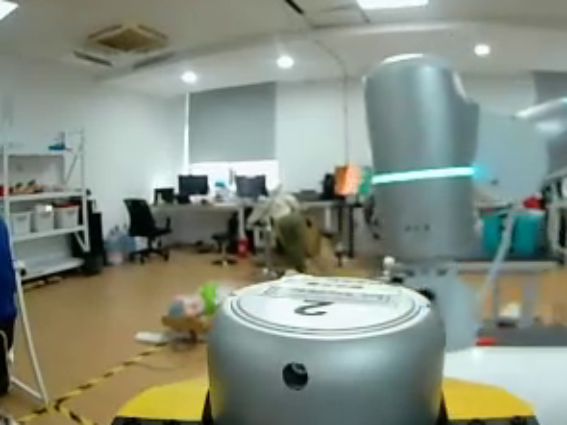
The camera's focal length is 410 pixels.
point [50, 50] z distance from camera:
3.83 meters
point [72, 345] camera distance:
2.44 meters
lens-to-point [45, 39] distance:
3.45 meters
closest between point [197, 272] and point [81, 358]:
point [81, 358]
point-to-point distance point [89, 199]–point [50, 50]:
1.89 meters
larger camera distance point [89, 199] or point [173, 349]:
point [89, 199]
